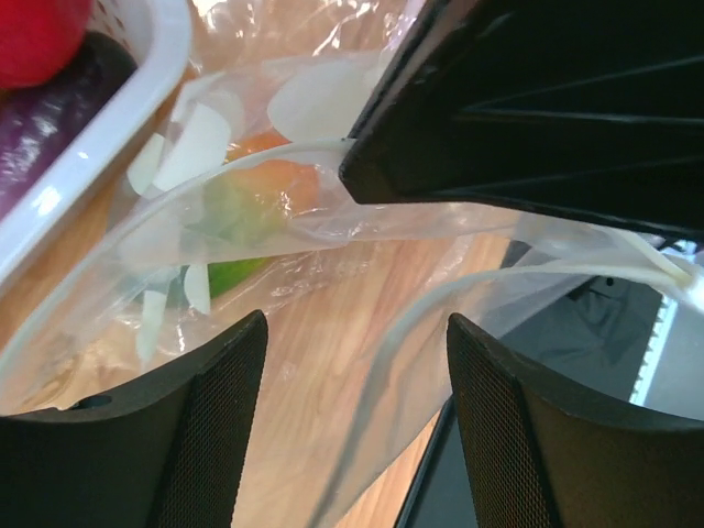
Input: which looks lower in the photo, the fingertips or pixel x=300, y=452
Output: Pixel x=300, y=452.
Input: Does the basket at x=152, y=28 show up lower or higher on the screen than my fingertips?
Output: Higher.
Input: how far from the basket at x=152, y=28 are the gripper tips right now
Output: Approximately 0.137 metres.
